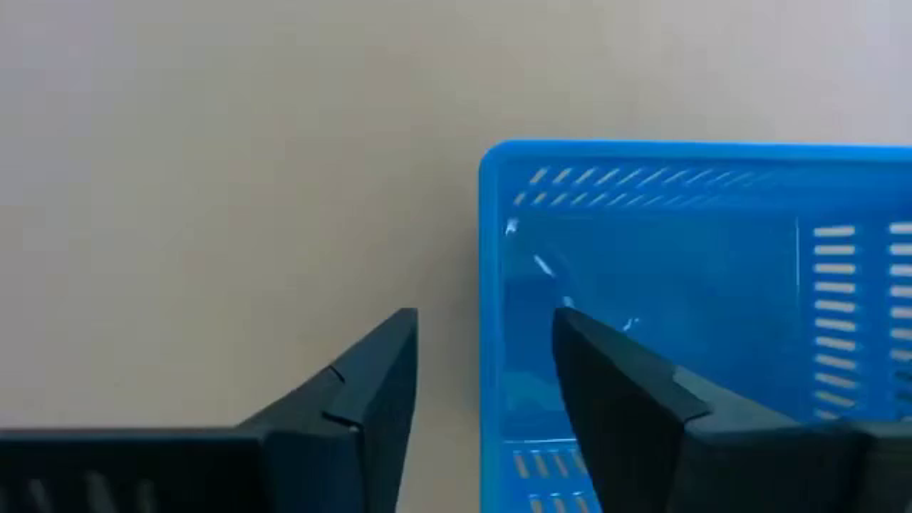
gripper to the blue basket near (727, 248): go left or go right? Answer in JSON. Answer: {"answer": "right"}
Determine the axial distance between the fingertips and the blue basket. [millimetres] Answer in JSON. Answer: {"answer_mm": 73}
